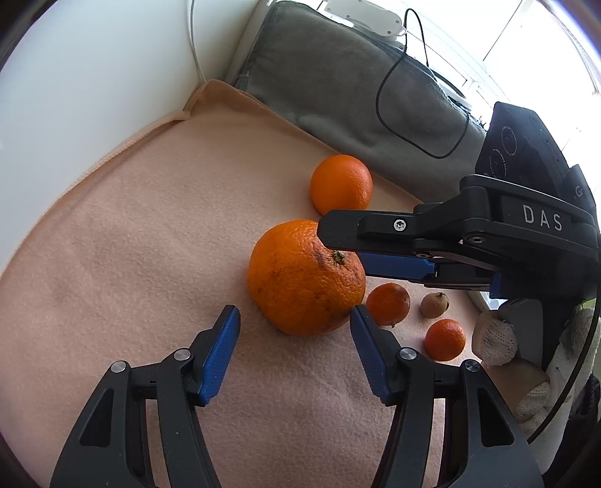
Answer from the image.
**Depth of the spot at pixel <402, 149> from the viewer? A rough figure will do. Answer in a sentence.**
The camera is separated from the spot at pixel <402, 149> by 30 centimetres.

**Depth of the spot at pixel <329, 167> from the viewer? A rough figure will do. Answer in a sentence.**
The camera is separated from the spot at pixel <329, 167> by 21 centimetres.

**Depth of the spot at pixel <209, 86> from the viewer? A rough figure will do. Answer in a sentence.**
The camera is separated from the spot at pixel <209, 86> by 23 centimetres.

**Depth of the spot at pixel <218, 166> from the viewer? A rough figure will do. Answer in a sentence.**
The camera is separated from the spot at pixel <218, 166> by 21 centimetres.

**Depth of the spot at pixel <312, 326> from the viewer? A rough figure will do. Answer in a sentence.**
The camera is separated from the spot at pixel <312, 326> by 12 centimetres.

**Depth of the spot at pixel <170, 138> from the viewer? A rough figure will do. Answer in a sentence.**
The camera is separated from the spot at pixel <170, 138> by 20 centimetres.

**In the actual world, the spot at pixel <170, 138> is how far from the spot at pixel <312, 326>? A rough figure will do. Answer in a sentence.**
The direct distance between the spot at pixel <170, 138> and the spot at pixel <312, 326> works out to 23 centimetres.

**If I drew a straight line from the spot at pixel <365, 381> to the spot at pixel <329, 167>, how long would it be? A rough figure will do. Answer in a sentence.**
A straight line from the spot at pixel <365, 381> to the spot at pixel <329, 167> would be 19 centimetres long.

